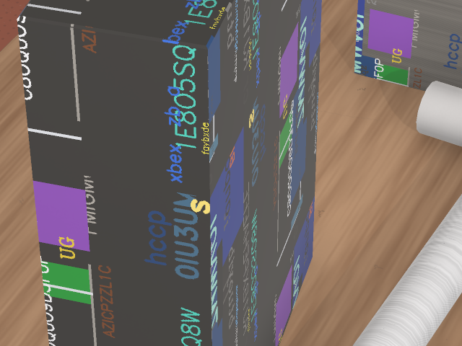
Tell me how far into the scene the surface at (181, 272) sits, measured from the camera. -> Approx. 574 mm
What's the depth to the surface at (416, 80)? -> Approx. 864 mm
Please estimate how far the surface at (295, 166) lies from the surface at (363, 233). -> Approx. 104 mm
What depth would a depth sensor at the camera report for the surface at (16, 201)? -> Approx. 799 mm
Farther one, the surface at (363, 233) or the surface at (82, 222)? -> The surface at (363, 233)
What's the depth of the surface at (364, 338) in this frame? -> Approx. 694 mm
Can you tell how far the surface at (295, 166) is from the camera? -> Approx. 688 mm
The surface at (181, 272) is how far from the surface at (364, 338)? -> Approx. 143 mm
